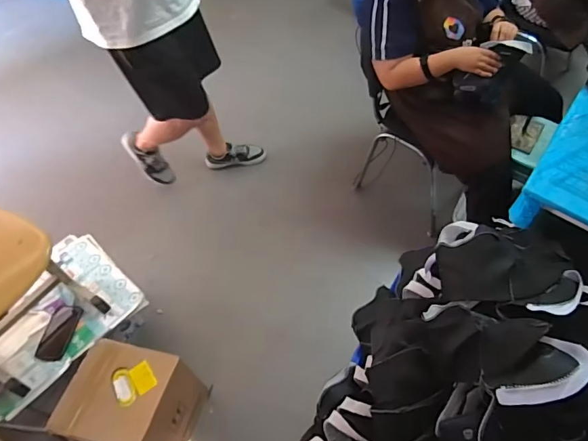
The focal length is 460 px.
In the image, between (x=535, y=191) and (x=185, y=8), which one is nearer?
(x=535, y=191)

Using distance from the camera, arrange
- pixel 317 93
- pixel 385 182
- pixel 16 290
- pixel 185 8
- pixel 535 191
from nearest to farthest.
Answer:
pixel 535 191 < pixel 16 290 < pixel 185 8 < pixel 385 182 < pixel 317 93

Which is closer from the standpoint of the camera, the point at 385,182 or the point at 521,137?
the point at 521,137

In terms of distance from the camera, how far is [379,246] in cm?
211.5

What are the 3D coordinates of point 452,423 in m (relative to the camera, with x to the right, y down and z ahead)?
(0.281, 0.356, 0.792)

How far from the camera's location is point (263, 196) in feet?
7.494

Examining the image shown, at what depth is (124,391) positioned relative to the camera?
4.416 ft

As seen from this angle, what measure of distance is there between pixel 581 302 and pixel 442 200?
3.736 ft

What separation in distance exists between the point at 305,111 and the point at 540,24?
117.0 centimetres

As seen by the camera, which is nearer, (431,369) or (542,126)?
(431,369)

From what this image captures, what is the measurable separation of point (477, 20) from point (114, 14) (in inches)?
44.35

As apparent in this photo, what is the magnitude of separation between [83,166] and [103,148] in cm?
12.5

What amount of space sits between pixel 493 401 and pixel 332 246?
1507 millimetres

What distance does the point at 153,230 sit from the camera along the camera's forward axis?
91.67 inches

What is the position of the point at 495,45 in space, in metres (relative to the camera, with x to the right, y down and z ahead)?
(0.631, -0.548, 1.340)

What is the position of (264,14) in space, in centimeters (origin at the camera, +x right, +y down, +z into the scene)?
(-14.5, -111.3, 249.6)

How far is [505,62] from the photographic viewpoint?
135.6 centimetres

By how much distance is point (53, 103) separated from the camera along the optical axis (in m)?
2.443

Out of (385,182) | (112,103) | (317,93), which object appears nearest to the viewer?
(385,182)

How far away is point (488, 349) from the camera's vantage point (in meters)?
0.758

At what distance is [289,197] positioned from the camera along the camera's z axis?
226.1cm

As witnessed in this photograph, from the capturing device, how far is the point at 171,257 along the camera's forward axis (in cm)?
221.7

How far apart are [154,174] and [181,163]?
24.4cm
